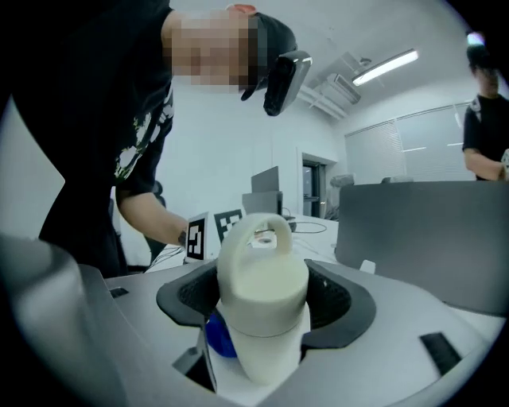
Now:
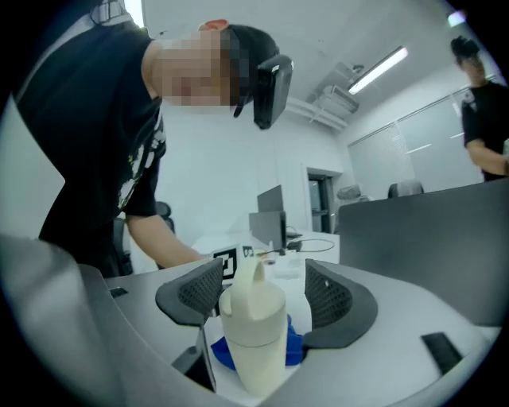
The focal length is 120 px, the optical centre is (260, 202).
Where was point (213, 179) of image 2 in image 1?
[206, 157]
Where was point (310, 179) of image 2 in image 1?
[304, 165]
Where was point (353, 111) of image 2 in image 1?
[354, 103]
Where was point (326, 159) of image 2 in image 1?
[322, 146]
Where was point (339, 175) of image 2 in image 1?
[334, 164]
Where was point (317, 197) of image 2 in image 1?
[310, 183]
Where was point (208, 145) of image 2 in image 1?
[203, 122]
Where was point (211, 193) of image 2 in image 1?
[204, 172]
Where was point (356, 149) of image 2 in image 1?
[353, 140]
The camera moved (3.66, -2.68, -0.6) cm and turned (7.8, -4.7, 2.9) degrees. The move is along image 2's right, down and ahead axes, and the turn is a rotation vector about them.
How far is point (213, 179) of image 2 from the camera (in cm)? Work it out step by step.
Match in image 1: (206, 157)
Lens distortion: small
Without the rotation = (206, 157) rotated by (-7.8, 4.7, -2.9) degrees = (218, 178)
Disparity in x = 218 − 213 = 5 px, too small to triangulate
Estimated depth ≈ 153.9 cm
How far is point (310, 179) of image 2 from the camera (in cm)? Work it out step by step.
Match in image 1: (304, 165)
Lens distortion: small
Without the rotation = (304, 165) rotated by (-7.8, 4.7, -2.9) degrees = (312, 179)
Disparity in x = 312 − 310 = 2 px, too small to triangulate
Estimated depth ≈ 251.2 cm
